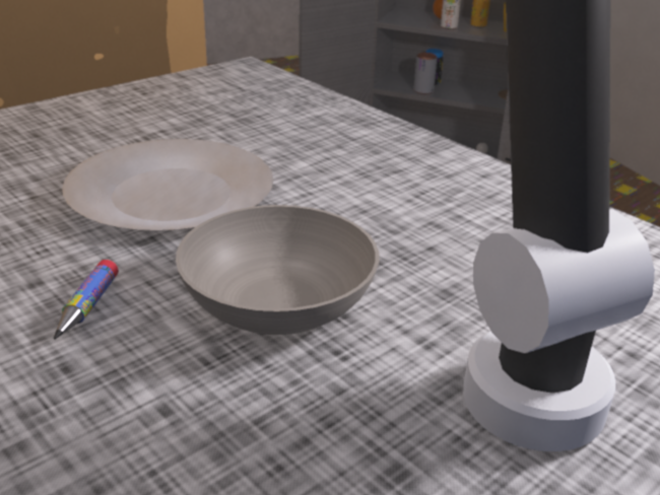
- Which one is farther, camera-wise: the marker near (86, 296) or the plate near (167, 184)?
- The plate.
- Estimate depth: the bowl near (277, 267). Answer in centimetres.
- 64.7 cm.
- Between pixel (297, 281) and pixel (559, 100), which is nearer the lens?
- Pixel (559, 100).
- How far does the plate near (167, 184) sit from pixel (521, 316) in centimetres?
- 45.0 cm.
